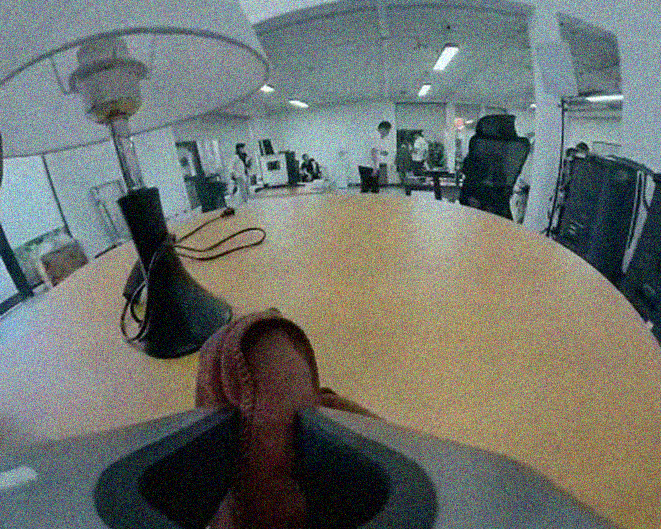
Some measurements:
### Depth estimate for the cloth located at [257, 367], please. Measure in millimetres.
93 millimeters

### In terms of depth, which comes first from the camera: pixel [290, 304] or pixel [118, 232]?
pixel [290, 304]

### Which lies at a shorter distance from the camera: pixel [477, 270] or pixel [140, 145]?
pixel [477, 270]

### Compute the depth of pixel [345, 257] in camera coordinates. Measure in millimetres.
322 millimeters

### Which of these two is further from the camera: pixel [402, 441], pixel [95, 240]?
pixel [95, 240]

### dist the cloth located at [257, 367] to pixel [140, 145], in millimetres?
4522 millimeters

